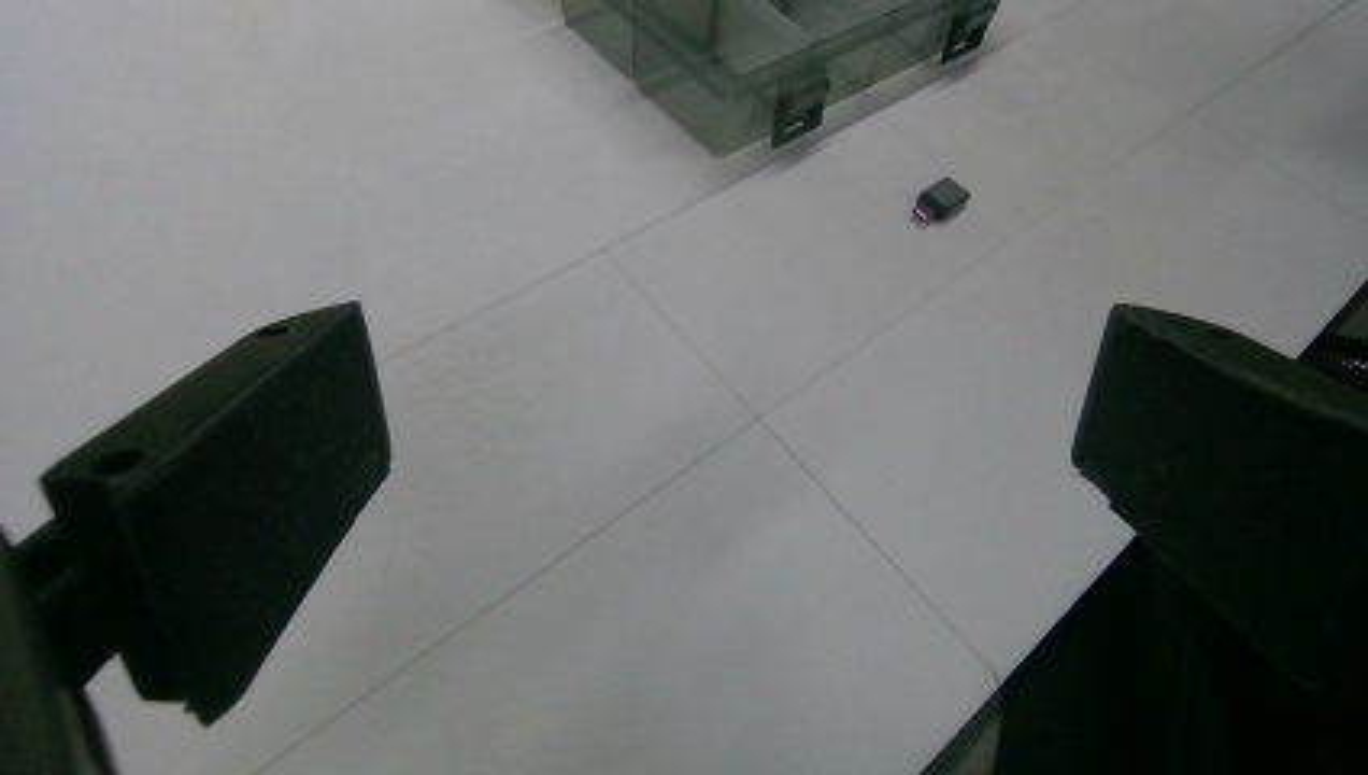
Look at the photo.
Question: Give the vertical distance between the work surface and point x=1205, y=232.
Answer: Approximately 0.000 meters.

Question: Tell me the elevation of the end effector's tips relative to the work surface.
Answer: Approximately 0.120 meters.

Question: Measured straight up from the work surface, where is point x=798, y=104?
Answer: Approximately 0.026 meters.

